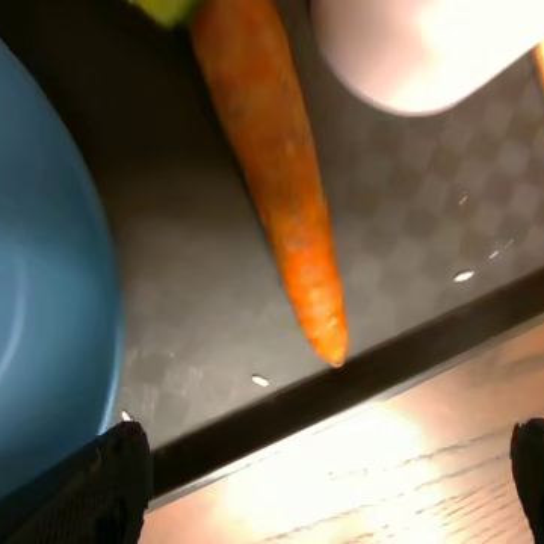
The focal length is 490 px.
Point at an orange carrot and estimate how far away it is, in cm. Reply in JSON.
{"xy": [239, 38], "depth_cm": 14.4}
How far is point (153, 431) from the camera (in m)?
0.184
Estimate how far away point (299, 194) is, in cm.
15.8
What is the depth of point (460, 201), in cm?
19.2
